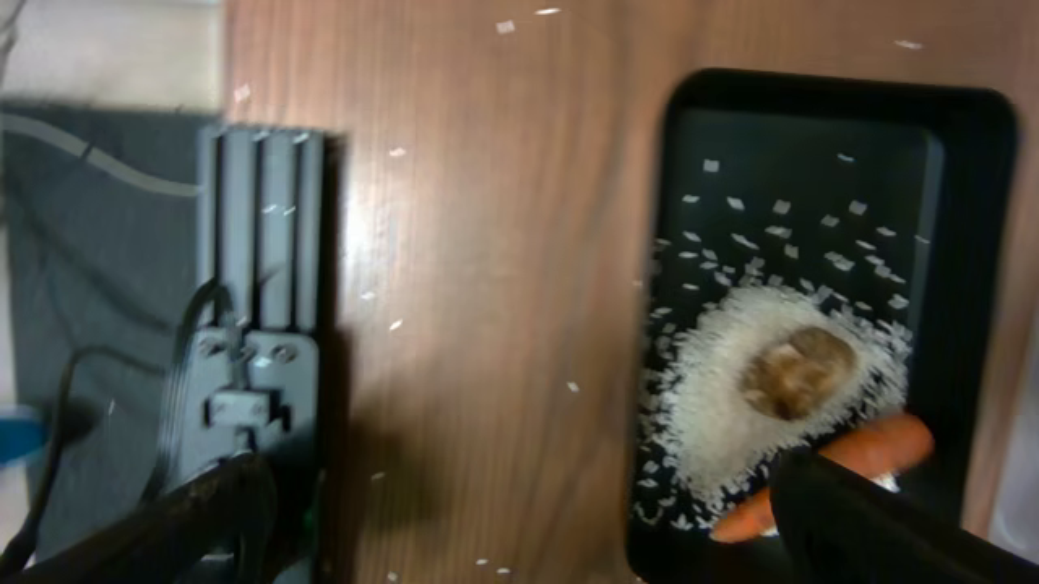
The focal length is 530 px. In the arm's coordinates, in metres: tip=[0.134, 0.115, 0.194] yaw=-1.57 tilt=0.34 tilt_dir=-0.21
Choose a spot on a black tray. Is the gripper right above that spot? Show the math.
Black tray: pixel (957, 132)
Where the gripper would land: (495, 309)
Offset right in the image ≈ 0.254 m
Offset up in the image ≈ 0.101 m
Image right, in the arm's axes = (cos(yaw), sin(yaw)) = (cos(-1.57), sin(-1.57)) = (0.001, -1.000)
Image up, in the arm's axes = (-sin(yaw), cos(yaw)) = (1.000, 0.001)
Move = offset right × image right + offset up × image up = 0.254 × (0.001, -1.000) + 0.101 × (1.000, 0.001) = (0.101, -0.254) m
Target = tip + move = (0.134, 0.115) + (0.101, -0.254) = (0.235, -0.139) m
Distance to move = √(0.101² + (-0.254)²) = 0.273 m
Lined up (within 0.02 m)? 0.273 ≥ 0.02, so no
